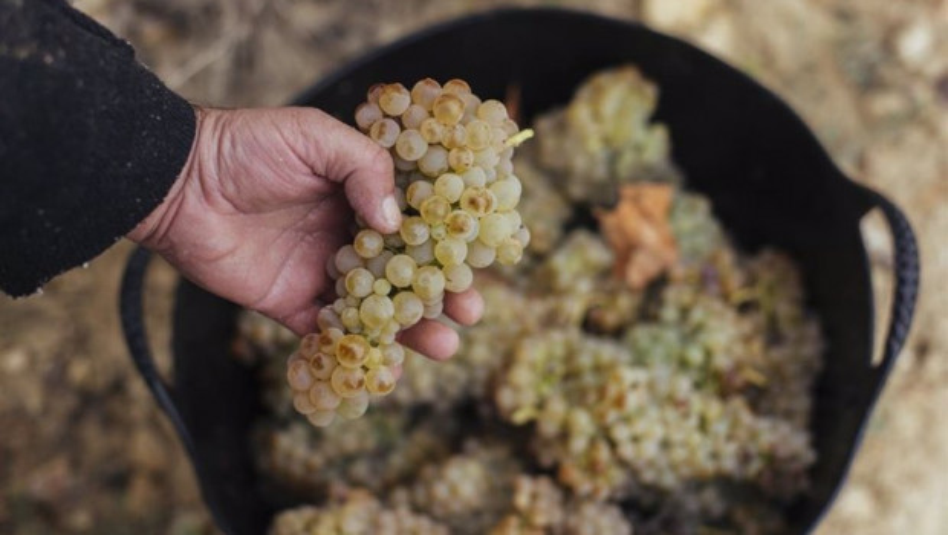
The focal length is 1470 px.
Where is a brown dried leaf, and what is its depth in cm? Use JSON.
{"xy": [639, 233], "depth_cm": 103.2}
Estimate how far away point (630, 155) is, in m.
1.049
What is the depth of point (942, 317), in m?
1.161
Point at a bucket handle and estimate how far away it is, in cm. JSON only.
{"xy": [901, 275], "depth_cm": 85.2}
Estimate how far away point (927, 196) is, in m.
1.197
